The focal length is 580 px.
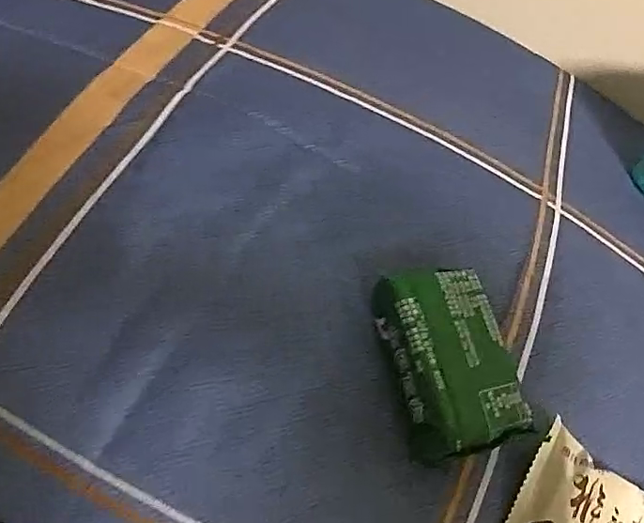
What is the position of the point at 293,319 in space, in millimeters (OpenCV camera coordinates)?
(-11, 23, 227)

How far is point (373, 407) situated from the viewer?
8.52 inches

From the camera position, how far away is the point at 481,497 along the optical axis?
209 millimetres

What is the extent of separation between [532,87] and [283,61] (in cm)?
17.3

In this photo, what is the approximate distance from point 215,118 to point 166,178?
45mm

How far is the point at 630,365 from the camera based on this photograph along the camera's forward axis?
26.3 cm

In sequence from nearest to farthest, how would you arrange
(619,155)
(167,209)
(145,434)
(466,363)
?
(145,434), (466,363), (167,209), (619,155)

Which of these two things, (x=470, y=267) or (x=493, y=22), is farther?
(x=493, y=22)

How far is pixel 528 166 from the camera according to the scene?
0.315 metres

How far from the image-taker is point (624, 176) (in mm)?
346

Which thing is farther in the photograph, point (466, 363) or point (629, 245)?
point (629, 245)

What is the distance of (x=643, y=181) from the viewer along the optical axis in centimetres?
34.1

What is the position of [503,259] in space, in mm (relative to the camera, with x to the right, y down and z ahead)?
(88, -3, 272)

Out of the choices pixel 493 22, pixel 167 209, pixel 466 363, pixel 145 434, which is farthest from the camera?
pixel 493 22

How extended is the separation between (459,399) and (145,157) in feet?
0.557

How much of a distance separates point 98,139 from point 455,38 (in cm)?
24.7

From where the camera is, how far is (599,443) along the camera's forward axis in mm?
234

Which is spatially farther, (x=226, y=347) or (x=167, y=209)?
(x=167, y=209)

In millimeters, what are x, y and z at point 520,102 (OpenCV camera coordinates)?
(128, -105, 349)

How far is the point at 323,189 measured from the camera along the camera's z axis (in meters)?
0.265

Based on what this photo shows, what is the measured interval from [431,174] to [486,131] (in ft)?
0.198

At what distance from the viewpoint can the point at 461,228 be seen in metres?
0.275

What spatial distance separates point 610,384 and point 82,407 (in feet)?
0.777
